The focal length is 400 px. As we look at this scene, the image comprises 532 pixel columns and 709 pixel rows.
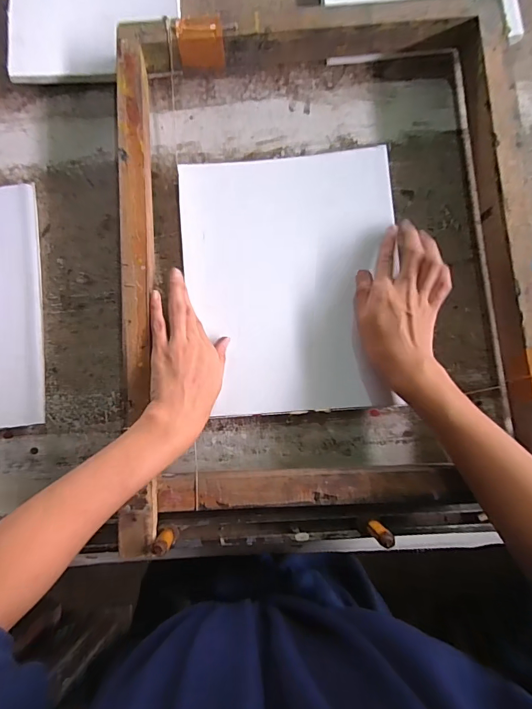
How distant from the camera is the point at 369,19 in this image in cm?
43.9

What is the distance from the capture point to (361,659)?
0.728ft

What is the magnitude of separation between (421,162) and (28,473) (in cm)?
54.1

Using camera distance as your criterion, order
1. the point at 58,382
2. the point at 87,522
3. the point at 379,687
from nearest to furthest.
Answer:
the point at 379,687, the point at 87,522, the point at 58,382

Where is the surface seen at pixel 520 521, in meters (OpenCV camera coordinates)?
(0.184, 0.124, 0.326)

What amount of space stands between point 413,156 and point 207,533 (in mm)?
454

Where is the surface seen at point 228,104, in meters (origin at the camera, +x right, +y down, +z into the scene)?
(-0.048, -0.289, 0.471)

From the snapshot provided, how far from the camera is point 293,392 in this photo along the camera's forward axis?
0.41 metres

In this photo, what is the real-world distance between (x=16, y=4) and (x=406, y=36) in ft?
1.46

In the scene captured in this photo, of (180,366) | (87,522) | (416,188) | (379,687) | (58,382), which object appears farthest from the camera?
(416,188)

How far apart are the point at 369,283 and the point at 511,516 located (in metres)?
0.23

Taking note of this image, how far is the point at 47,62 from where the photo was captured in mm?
433

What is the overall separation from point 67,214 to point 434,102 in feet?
1.42

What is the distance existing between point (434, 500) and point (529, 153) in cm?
38.9

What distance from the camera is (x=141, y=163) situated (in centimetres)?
39.8

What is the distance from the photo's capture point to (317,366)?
0.42 metres

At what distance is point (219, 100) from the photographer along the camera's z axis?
1.544ft

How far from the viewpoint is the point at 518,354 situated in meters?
0.41

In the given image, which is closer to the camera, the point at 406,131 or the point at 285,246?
the point at 285,246

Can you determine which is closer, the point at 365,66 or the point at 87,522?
the point at 87,522

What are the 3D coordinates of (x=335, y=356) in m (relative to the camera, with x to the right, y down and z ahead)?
(0.067, 0.003, 0.426)

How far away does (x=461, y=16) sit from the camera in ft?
1.47
